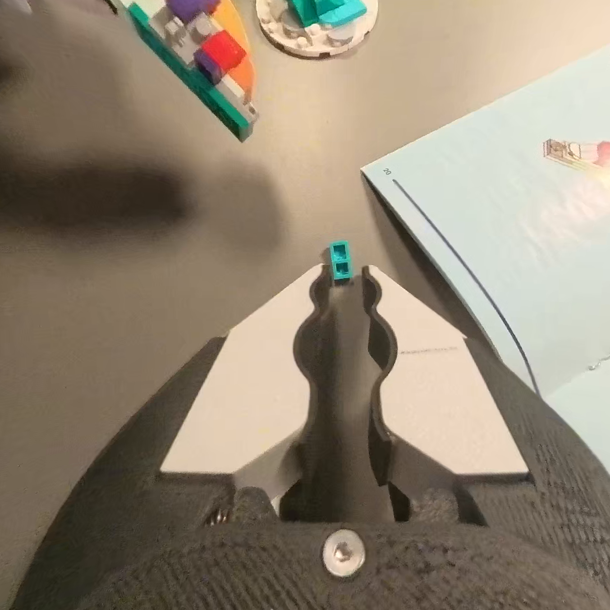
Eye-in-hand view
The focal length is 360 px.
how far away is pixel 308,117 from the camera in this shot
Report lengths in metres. Approximately 0.177m.
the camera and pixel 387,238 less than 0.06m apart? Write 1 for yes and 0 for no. 0
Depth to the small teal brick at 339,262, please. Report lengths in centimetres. 15.2cm from the camera.
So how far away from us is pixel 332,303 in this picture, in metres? 0.152m.
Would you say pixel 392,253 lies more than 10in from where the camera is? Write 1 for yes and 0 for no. 0
